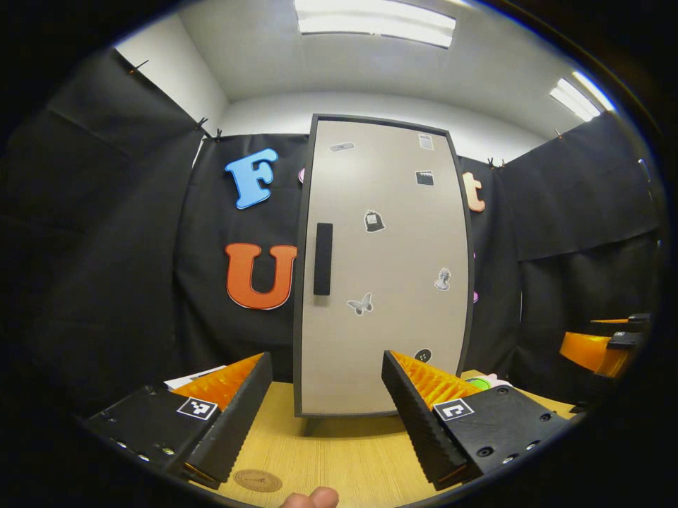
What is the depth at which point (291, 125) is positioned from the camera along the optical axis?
1.19 meters

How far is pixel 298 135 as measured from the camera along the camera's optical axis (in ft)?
3.48

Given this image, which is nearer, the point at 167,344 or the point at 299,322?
the point at 299,322

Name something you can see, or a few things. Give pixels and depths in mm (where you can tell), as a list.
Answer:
- tall beige cabinet (382,269): 420 mm
- round brown coaster (258,480)

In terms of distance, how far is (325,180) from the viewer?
1.441 ft

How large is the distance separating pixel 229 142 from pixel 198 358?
121.7 cm

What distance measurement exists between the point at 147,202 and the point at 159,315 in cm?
52.9

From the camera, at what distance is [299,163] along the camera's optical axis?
102.0 centimetres

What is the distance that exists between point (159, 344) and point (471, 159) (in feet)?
6.15

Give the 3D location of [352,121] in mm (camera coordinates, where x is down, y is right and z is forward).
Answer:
(-390, 36, 489)

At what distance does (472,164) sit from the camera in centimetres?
103.4

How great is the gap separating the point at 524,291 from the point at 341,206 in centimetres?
110.3

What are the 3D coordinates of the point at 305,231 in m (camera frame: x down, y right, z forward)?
(-0.047, -0.062, 0.413)

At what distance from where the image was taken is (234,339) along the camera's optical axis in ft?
2.48

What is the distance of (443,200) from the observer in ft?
1.49

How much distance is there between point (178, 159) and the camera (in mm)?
800

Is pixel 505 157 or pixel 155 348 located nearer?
pixel 155 348

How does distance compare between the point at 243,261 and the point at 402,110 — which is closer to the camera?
the point at 243,261
